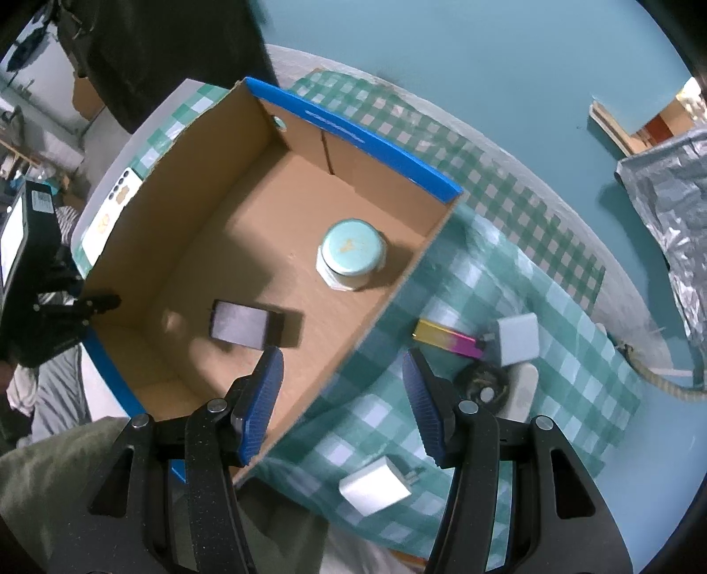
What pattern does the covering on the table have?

A checked pattern

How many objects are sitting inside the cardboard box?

Two objects

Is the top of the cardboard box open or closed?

The top of the cardboard box is open.

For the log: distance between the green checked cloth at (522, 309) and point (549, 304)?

4.4 cm

